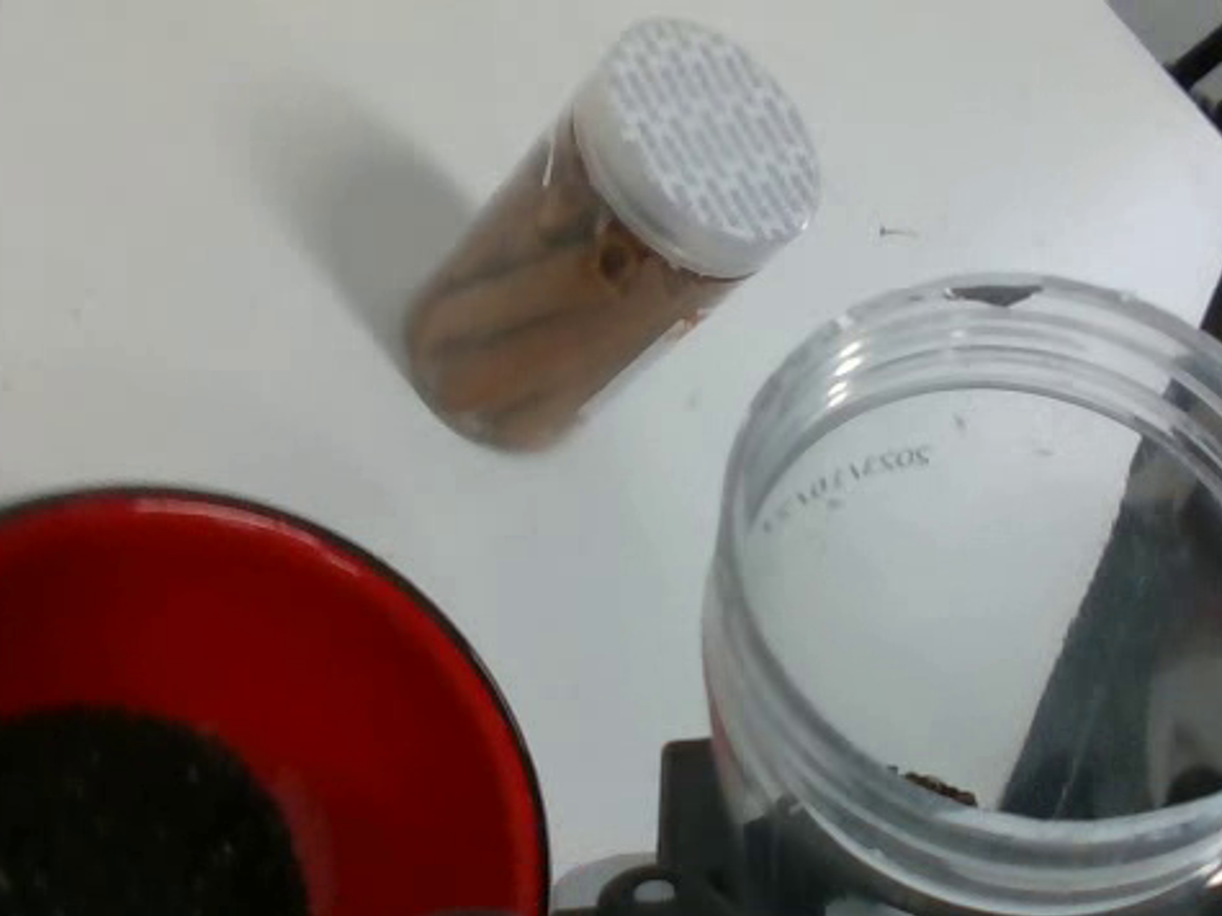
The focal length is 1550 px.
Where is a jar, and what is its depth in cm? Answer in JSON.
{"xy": [670, 178], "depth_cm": 36.5}
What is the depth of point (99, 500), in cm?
31.6
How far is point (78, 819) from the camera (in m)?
0.334
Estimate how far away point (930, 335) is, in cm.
18.5
